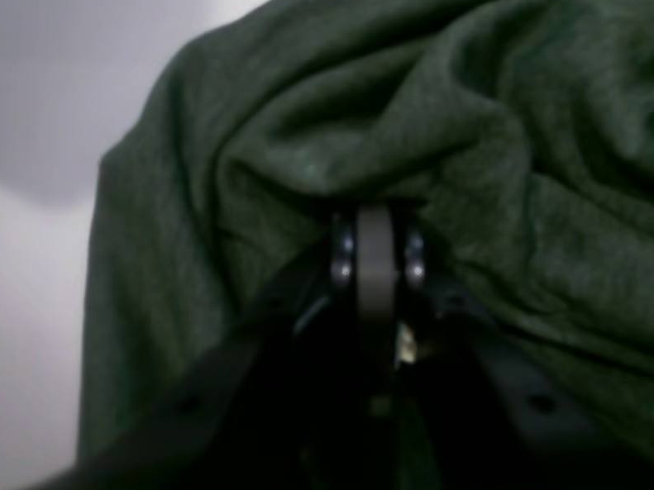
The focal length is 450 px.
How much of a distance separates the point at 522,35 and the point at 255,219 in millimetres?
88

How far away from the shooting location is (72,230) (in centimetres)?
15.4

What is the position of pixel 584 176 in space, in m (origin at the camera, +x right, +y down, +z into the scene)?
(0.066, -0.018, 0.110)

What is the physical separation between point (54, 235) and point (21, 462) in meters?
0.072

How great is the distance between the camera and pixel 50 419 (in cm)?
14.7

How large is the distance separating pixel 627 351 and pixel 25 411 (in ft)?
0.577

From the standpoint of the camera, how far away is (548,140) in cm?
11.3

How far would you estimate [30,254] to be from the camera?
15.5 centimetres

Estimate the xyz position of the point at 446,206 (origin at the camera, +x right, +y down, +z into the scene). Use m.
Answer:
(0.031, -0.010, 0.114)

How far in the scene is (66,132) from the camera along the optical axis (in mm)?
160

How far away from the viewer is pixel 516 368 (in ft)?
0.221

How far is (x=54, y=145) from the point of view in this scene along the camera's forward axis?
0.160 meters

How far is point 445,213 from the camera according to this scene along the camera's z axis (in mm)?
114

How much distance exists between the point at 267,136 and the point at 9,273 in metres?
0.100

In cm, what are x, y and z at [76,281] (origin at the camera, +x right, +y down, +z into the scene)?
(-7.9, 1.2, 15.0)

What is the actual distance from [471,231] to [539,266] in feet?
0.061

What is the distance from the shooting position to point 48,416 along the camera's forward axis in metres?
0.147
